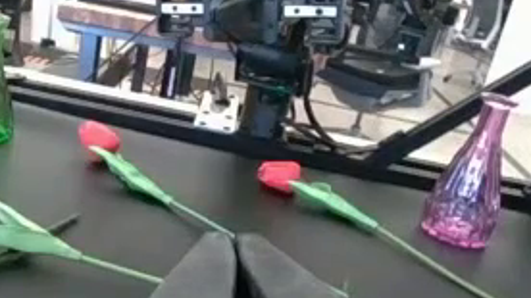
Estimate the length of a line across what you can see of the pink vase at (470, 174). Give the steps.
Actual span ≈ 15.0 cm
Endpoints: (453, 245), (490, 95)
Span in the image = sqrt((490 - 453)^2 + (245 - 95)^2) = 154 px
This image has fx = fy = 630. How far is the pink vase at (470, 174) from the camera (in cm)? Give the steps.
Depth = focal length * actual span / span in the image = 630 * 15.0 / 154 = 61.4 cm
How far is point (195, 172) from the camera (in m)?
0.67
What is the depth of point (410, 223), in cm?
63.3
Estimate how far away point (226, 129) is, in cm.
76.3
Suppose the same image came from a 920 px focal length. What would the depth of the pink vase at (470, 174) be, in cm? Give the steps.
Depth = focal length * actual span / span in the image = 920 * 15.0 / 154 = 89.6 cm
